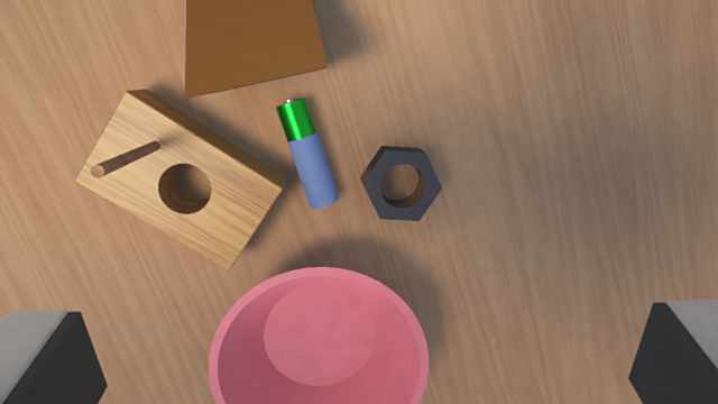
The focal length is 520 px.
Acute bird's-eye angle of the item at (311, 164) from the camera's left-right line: 73 degrees
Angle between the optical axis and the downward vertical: 14 degrees
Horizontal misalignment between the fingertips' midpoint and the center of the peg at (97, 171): 0.077 m
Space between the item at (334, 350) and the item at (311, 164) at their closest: 0.029 m
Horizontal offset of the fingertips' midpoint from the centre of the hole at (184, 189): 0.065 m
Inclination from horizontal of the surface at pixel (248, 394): 62 degrees
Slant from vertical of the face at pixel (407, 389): 27 degrees
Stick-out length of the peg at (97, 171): 0.059 m
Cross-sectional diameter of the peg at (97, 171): 0.004 m
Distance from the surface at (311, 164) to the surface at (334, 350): 0.099 m
